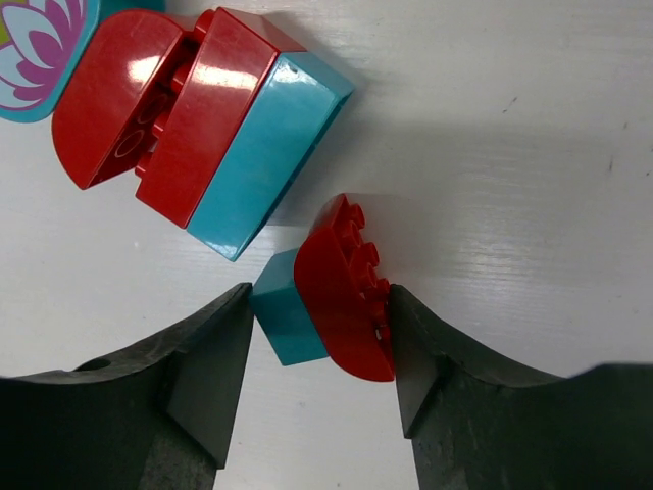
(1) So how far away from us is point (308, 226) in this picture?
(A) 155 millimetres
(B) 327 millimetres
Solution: (A) 155 millimetres
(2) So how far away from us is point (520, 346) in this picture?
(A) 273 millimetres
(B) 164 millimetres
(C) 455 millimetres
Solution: (B) 164 millimetres
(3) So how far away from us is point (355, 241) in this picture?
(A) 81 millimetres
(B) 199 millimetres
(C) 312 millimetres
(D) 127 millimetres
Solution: (D) 127 millimetres
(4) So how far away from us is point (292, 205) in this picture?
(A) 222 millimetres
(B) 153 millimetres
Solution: (B) 153 millimetres
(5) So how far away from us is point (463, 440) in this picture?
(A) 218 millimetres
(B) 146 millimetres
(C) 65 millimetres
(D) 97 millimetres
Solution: (C) 65 millimetres
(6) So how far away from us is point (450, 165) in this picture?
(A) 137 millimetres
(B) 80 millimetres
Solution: (A) 137 millimetres
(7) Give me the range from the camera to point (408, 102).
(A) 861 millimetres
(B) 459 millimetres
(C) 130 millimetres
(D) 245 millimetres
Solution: (C) 130 millimetres
